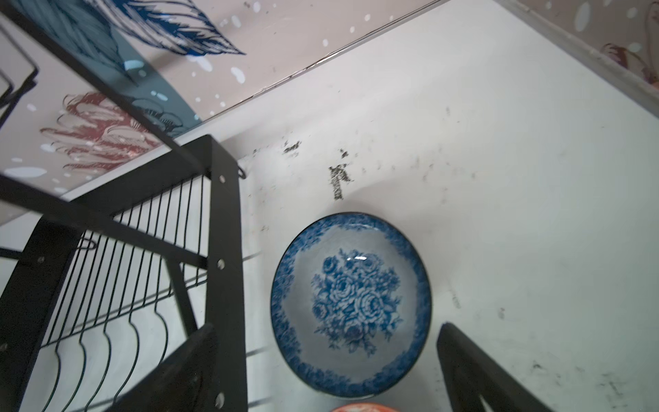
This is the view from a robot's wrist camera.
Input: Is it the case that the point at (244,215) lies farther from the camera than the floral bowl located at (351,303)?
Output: Yes
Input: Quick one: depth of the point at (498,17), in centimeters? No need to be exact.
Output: Roughly 31 cm
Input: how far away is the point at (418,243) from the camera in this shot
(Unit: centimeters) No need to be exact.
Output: Roughly 22 cm
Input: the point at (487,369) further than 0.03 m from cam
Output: Yes
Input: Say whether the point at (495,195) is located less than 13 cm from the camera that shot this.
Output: No
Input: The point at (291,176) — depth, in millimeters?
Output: Roughly 303 mm
